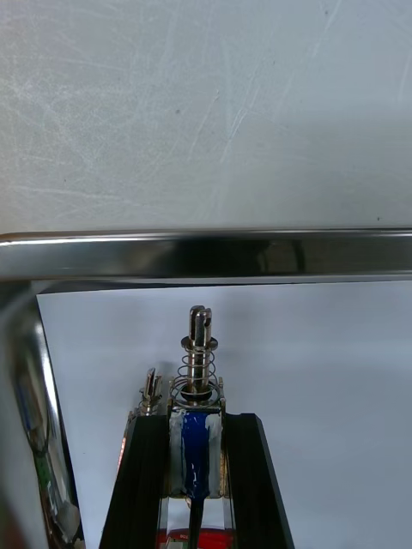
* **greater camera distance (the thin metal prong at <149, 387>, the spot at pixel <175, 459>):** The thin metal prong at <149, 387>
* **range to the spot at pixel <100, 293>:** 11cm
* **distance from the spot at pixel <100, 293> to the spot at pixel <87, 181>:** 4cm
* **sensor-to-spot at pixel <87, 181> distance:** 11cm
* **the spot at pixel <12, 324> camera range:** 11cm
* **deeper of the spot at pixel <347, 22> and the spot at pixel <340, 443>:** The spot at pixel <340, 443>
* **the spot at pixel <38, 24> camera distance:** 9cm
* **3D dist the spot at pixel <340, 443> to the thin metal prong at <149, 387>:** 8cm
